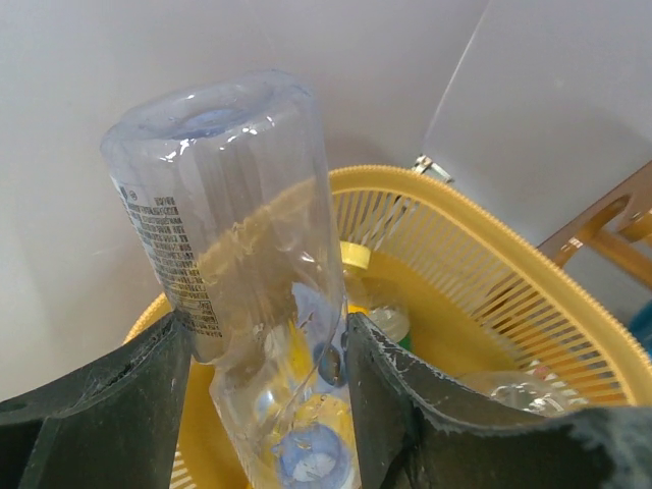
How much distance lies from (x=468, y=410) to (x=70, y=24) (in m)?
0.145

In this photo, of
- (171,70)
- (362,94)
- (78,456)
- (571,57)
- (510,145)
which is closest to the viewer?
(78,456)

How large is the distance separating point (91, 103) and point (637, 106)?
0.429 meters

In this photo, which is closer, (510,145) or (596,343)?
(596,343)

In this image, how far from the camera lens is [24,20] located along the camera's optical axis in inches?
4.48

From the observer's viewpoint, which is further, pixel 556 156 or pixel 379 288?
pixel 556 156

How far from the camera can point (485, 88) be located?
1.606 feet

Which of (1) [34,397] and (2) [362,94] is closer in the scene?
(1) [34,397]

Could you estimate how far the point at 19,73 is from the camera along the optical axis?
0.400 ft

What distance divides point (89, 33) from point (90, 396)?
113 mm

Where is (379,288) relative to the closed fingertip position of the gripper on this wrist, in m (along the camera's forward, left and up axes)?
(0.217, -0.062, -0.011)

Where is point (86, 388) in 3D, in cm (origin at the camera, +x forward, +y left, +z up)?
(7.9, 4.5, -2.7)

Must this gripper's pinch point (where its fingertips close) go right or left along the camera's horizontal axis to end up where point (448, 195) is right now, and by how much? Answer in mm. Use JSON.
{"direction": "right", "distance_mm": 93}

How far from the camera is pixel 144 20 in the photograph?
5.65 inches

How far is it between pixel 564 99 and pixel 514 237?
9.75 inches

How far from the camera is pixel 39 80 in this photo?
12.8 cm

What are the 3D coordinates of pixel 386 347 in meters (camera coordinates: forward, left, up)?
(0.108, -0.014, -0.025)

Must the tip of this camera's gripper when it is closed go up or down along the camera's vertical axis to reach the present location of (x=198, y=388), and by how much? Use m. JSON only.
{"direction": "down", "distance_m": 0.071}

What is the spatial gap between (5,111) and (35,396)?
9.6cm

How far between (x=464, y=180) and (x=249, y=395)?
1.802 ft

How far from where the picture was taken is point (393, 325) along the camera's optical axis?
362 mm

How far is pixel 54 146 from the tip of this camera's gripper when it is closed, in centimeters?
9.8

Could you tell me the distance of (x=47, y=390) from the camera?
78 millimetres

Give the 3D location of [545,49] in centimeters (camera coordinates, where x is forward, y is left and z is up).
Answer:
(41.4, -19.8, 17.7)

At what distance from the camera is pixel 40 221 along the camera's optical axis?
165 mm

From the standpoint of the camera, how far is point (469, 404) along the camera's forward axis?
74 mm

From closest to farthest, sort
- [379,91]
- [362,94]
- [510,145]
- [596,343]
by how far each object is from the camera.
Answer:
1. [596,343]
2. [362,94]
3. [379,91]
4. [510,145]
